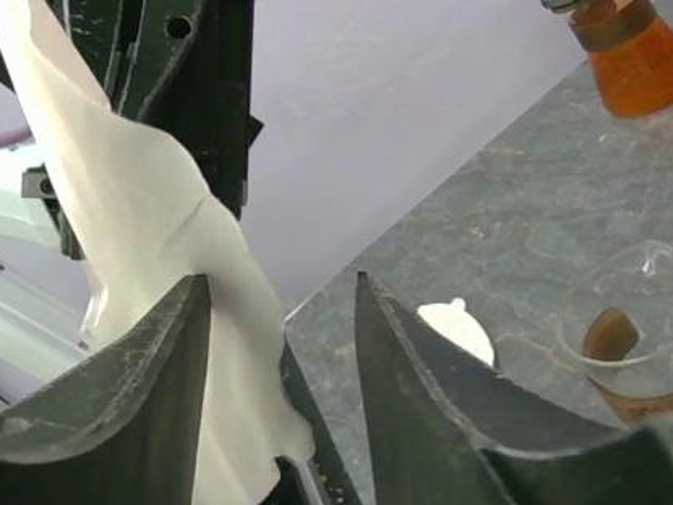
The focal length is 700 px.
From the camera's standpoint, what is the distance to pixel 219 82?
0.236 m

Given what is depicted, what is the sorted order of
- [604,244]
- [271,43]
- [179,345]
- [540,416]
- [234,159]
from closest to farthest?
[540,416], [179,345], [234,159], [604,244], [271,43]

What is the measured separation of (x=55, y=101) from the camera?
5.15 inches

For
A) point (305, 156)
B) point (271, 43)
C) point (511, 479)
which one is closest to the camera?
point (511, 479)

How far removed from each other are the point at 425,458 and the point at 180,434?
0.147ft

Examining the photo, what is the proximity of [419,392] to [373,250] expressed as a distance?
722 millimetres

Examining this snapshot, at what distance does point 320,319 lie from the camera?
773 millimetres

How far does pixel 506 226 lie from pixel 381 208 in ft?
0.753

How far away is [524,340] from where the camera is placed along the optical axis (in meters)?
0.559

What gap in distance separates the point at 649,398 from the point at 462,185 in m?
0.480

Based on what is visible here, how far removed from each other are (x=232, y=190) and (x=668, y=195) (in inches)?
17.65

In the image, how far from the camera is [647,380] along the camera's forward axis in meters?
0.323

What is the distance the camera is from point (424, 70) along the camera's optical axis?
0.838 meters

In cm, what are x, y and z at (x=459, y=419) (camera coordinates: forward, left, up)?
(7.6, -1.3, -1.8)

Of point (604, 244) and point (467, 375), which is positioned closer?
point (467, 375)

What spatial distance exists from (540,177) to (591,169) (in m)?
0.055

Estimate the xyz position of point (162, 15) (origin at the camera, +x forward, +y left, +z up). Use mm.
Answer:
(206, 53, 72)

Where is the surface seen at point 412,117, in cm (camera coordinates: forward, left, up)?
(85.4, -9.2, 16.5)

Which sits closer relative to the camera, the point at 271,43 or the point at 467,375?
the point at 467,375

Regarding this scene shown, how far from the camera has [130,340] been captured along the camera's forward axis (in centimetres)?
10.4

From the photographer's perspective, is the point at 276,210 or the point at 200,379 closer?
the point at 200,379

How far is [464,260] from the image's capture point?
2.250 feet

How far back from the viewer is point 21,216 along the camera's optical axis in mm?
386
